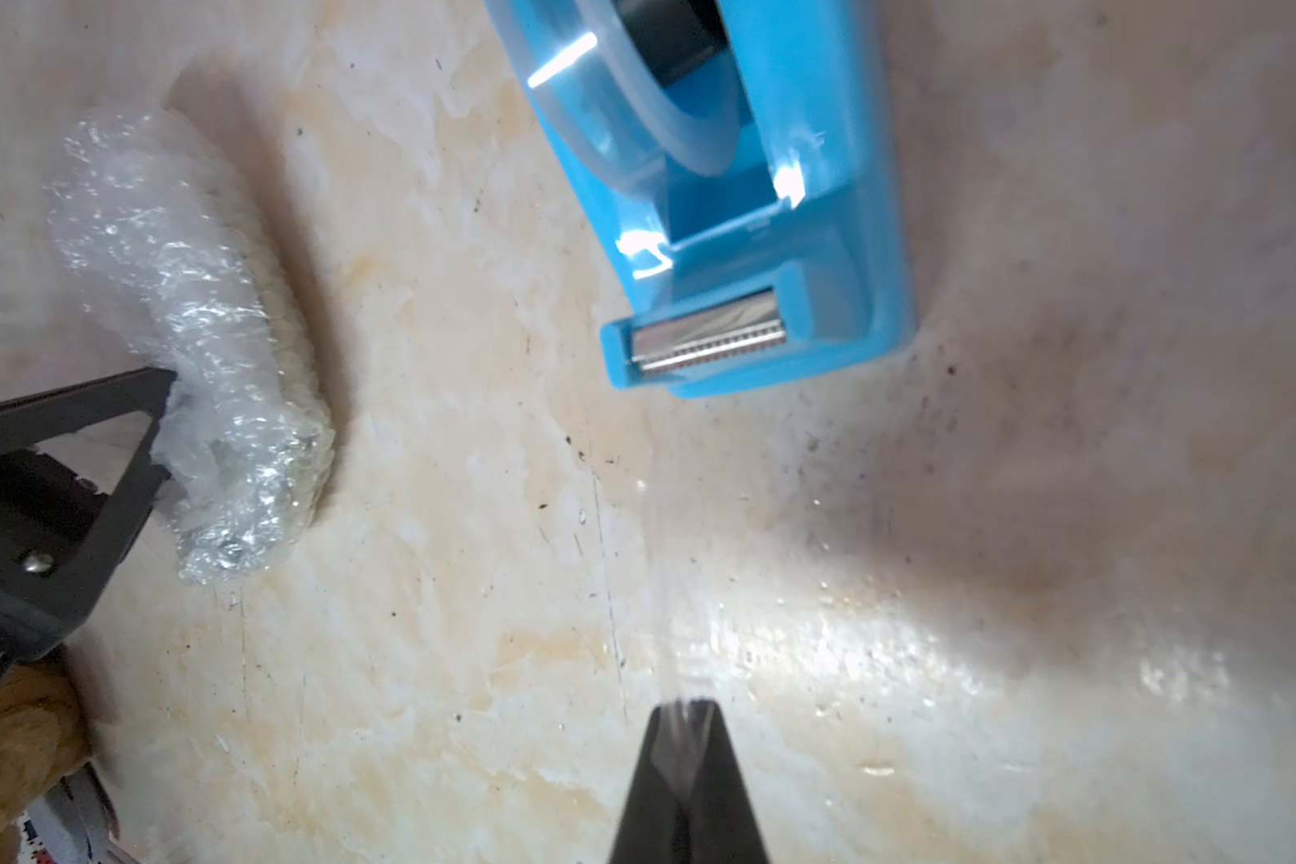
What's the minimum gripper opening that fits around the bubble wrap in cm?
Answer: 5.7
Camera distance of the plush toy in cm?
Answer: 43.0
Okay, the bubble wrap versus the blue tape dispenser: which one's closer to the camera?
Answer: blue tape dispenser
